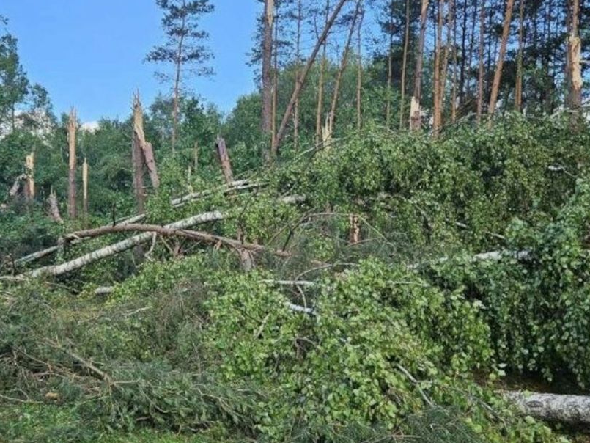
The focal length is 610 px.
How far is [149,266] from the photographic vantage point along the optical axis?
6.22 metres

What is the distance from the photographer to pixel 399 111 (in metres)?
18.4

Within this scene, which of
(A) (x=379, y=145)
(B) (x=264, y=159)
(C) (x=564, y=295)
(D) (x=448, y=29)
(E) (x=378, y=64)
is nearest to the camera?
(C) (x=564, y=295)

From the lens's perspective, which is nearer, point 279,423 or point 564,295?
point 279,423

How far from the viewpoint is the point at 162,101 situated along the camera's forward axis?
1120 inches

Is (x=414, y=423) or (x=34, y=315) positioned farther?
(x=34, y=315)

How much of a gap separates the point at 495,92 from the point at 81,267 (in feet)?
31.9

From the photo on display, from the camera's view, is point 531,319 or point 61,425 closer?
point 61,425

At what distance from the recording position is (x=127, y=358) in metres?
4.48

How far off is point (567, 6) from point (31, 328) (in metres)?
15.0

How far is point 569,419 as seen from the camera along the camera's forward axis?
14.0 feet

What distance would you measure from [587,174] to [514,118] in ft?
3.85

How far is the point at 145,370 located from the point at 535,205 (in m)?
3.68

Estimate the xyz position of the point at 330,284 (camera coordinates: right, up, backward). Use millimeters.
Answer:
(268, -477, -4598)

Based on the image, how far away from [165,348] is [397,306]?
188 cm

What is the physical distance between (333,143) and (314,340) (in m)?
3.29

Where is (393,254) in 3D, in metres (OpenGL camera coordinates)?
(0.86, -0.29, -5.40)

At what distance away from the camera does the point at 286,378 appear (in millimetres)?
4122

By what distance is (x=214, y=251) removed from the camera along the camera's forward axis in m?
6.31

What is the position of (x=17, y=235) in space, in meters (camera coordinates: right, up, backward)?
(-3.80, -0.19, -8.15)

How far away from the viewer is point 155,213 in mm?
7620

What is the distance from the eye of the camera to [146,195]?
906 centimetres

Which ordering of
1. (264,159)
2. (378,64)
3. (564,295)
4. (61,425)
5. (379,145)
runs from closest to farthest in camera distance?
(61,425), (564,295), (379,145), (264,159), (378,64)
